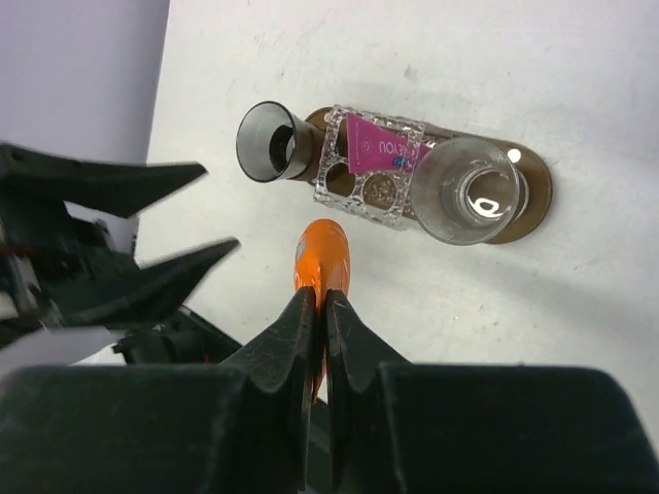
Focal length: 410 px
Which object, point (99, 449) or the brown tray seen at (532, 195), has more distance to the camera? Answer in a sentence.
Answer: Measured from the camera, the farther of point (99, 449) and the brown tray seen at (532, 195) is the brown tray seen at (532, 195).
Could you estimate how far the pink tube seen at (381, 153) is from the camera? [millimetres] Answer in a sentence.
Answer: Measured from the camera, the pink tube seen at (381, 153) is 339mm away.
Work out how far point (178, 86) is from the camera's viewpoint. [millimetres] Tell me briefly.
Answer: The distance from the camera to point (178, 86) is 695mm.
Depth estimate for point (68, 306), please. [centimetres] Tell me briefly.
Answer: Looking through the camera, point (68, 306) is about 20.6cm away.
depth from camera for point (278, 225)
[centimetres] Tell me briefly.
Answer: In camera coordinates, point (278, 225) has a depth of 59.1cm.
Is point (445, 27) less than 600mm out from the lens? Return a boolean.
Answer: true
